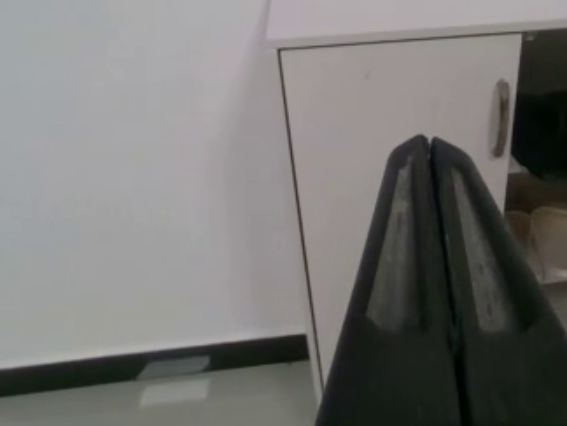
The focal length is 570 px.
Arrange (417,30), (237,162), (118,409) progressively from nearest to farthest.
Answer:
(417,30) → (237,162) → (118,409)

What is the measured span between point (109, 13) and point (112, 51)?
54 millimetres

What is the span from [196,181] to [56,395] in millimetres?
559

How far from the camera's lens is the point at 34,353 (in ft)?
3.875

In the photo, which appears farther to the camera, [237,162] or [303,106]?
[237,162]

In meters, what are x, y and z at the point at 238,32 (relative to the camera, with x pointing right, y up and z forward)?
(-0.060, 0.251, 0.803)

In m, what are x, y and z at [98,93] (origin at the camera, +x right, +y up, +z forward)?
(-0.258, 0.171, 0.862)

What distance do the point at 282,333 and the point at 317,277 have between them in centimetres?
41.3

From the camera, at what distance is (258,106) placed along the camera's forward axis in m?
0.852

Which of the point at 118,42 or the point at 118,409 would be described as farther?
the point at 118,409

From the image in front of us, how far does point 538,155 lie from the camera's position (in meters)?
0.679

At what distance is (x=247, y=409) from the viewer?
43.95 inches

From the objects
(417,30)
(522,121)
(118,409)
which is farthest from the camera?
(118,409)

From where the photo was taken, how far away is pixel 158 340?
1.168 metres

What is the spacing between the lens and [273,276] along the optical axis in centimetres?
107.2

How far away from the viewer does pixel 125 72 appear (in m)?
0.843

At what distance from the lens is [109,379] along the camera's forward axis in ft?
3.950

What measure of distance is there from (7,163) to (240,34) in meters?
0.410

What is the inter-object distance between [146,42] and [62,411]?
734 millimetres

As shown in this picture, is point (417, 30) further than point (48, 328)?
No

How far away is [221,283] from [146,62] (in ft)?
1.401

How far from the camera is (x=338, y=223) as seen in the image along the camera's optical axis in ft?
2.353

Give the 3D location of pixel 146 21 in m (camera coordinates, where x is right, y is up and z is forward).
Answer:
(-0.182, 0.259, 0.800)
